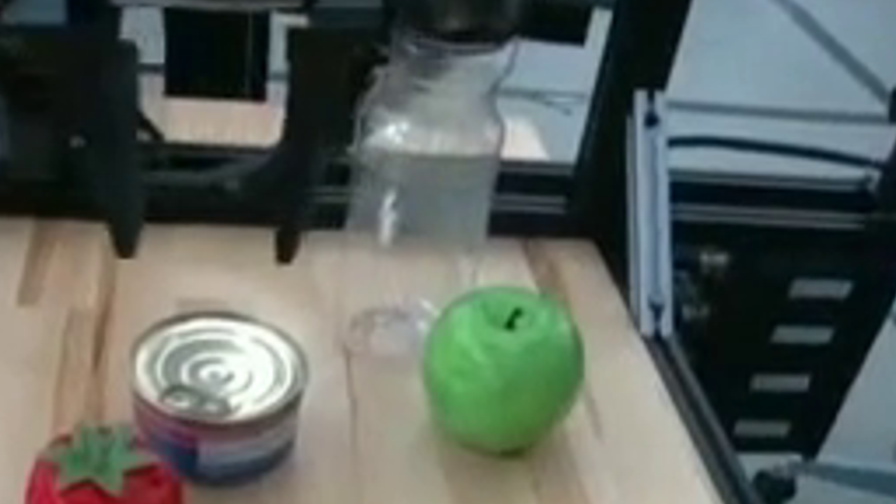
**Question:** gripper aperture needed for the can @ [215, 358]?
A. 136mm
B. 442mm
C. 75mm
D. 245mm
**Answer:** C

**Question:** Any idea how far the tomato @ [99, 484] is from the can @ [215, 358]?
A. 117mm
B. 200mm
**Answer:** A

